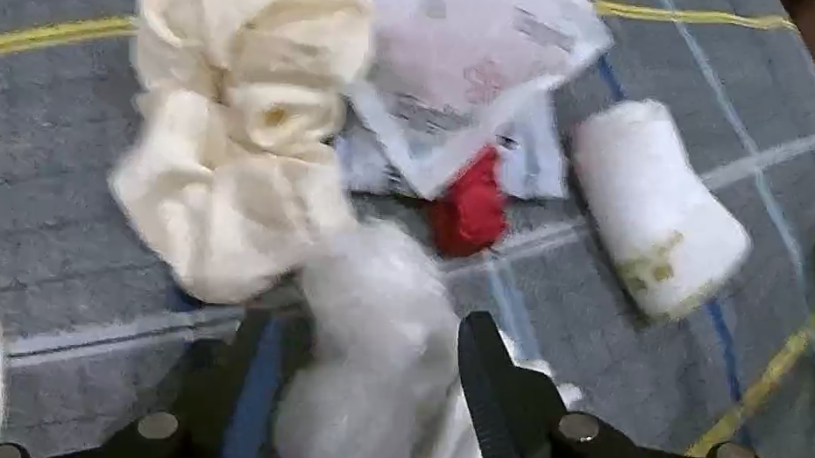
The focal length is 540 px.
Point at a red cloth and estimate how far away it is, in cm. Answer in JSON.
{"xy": [469, 210], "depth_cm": 16.8}
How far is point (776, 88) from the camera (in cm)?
31.1
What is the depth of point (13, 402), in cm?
11.9
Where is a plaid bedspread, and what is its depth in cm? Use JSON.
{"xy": [44, 66], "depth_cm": 16.1}
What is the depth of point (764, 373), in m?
0.199
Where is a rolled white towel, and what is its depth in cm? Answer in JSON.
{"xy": [657, 214], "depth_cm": 17.7}
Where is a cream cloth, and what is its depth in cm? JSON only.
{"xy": [237, 136], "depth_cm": 13.6}
